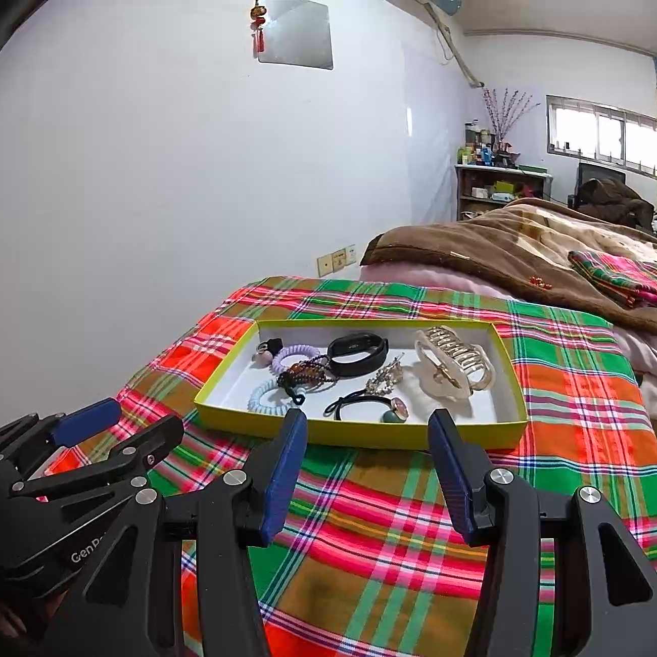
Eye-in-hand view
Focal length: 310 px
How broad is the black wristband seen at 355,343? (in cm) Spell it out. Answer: Seven centimetres.
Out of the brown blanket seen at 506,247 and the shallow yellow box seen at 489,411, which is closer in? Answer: The shallow yellow box.
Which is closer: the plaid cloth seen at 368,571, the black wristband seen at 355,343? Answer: The plaid cloth.
